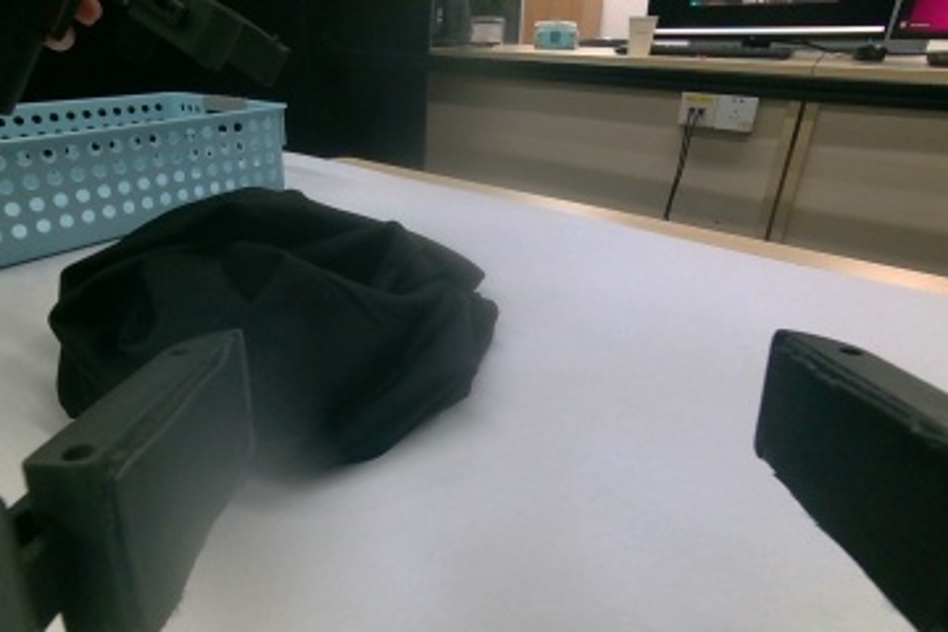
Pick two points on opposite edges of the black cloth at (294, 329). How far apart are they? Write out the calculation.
Actual size ~ 18.5 cm
Endpoints: (62, 275), (475, 372)
Size in the image = sqrt((475 - 62)**2 + (372 - 275)**2) = 424 px
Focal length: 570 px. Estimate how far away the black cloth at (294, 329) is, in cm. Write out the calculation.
Depth = focal length * actual size / size in the image = 570 * 18.5 / 424 = 24.9 cm
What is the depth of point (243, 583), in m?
0.178
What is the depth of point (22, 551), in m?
0.057
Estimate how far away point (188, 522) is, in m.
0.072
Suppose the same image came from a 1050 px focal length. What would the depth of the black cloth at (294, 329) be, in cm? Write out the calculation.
Depth = focal length * actual size / size in the image = 1050 * 18.5 / 424 = 45.8 cm
